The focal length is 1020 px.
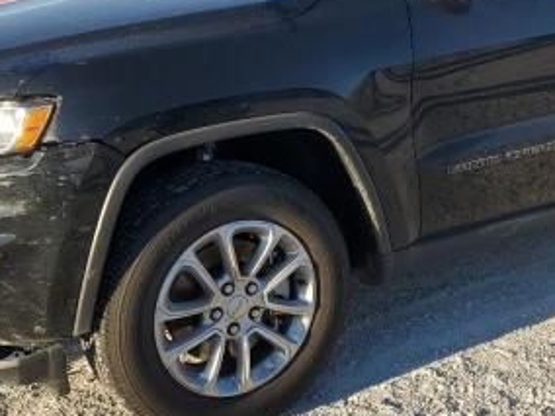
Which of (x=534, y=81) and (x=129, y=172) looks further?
(x=534, y=81)

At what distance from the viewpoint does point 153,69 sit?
9.75 feet

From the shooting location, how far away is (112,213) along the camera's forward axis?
2.94 meters

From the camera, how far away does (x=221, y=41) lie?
3.09 metres

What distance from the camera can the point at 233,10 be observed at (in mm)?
3193

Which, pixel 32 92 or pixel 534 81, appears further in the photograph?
pixel 534 81

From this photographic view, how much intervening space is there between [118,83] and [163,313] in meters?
0.70

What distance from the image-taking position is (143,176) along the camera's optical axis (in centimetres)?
312

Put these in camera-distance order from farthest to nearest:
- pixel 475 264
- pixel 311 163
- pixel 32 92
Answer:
pixel 475 264
pixel 311 163
pixel 32 92

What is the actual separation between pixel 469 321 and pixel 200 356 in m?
1.20

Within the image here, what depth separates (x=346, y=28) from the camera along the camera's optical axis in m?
3.26

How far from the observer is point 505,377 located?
3504 mm

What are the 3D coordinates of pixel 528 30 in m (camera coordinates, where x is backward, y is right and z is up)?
(-3.58, 0.90, 0.64)

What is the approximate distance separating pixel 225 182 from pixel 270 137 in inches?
12.3

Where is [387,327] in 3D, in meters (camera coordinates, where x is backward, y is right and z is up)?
(-3.97, 0.43, -0.46)

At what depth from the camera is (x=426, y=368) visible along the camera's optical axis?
142 inches

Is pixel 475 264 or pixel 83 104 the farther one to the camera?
pixel 475 264

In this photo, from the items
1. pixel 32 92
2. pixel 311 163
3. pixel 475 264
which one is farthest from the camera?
pixel 475 264

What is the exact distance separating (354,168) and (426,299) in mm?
1110

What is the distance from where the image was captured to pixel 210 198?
3.05m

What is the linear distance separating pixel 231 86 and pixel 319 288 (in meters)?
0.73

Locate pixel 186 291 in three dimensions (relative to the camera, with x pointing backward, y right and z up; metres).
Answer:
(-3.20, -0.28, -0.26)

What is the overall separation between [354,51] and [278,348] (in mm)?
982
